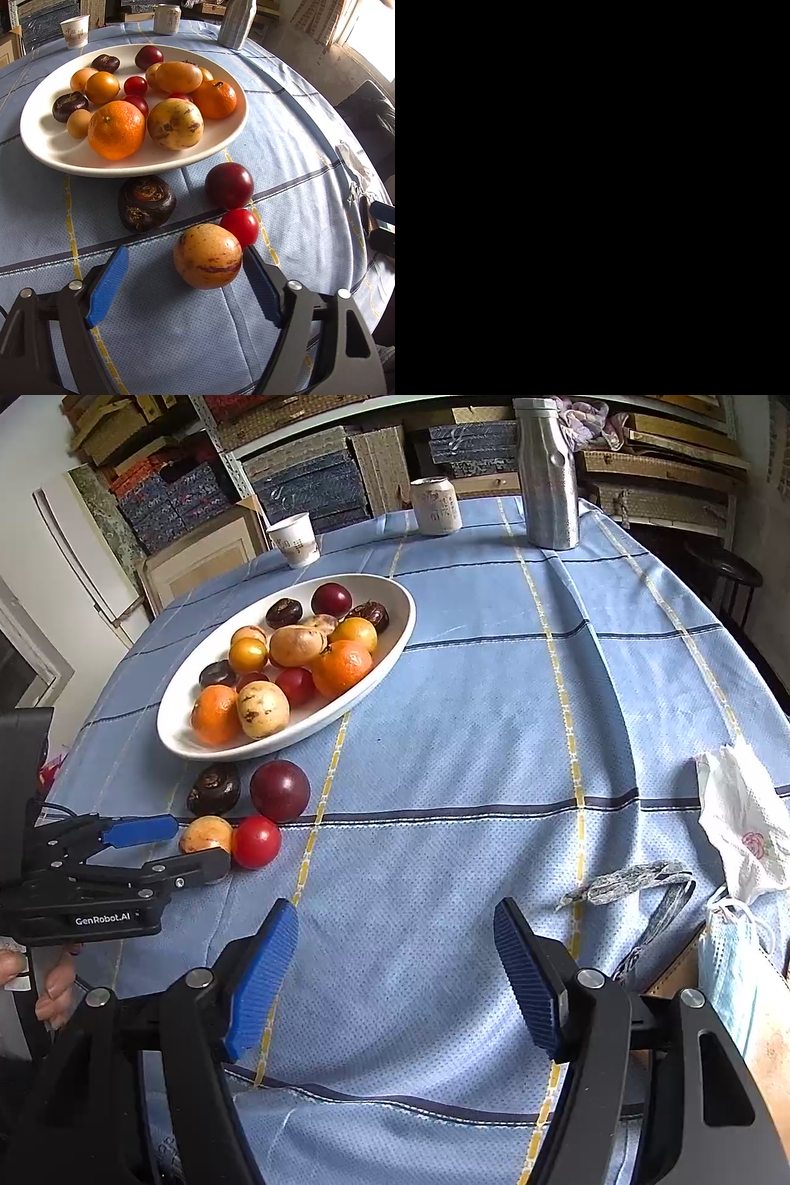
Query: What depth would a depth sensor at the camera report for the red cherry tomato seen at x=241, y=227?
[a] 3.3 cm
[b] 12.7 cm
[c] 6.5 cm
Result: [b] 12.7 cm
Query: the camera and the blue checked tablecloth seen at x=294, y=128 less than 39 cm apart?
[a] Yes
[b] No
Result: [a] Yes
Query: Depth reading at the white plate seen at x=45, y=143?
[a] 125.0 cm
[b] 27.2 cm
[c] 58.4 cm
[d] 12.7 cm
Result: [d] 12.7 cm
